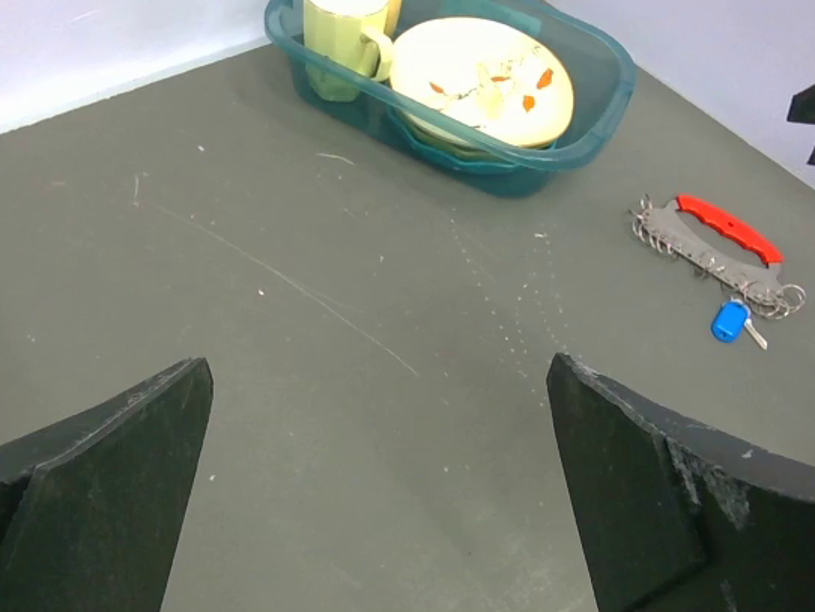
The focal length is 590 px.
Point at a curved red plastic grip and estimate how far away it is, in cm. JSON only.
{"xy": [707, 212], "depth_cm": 60.8}
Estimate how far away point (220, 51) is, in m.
0.68
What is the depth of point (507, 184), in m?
0.60
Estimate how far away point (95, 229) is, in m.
0.53
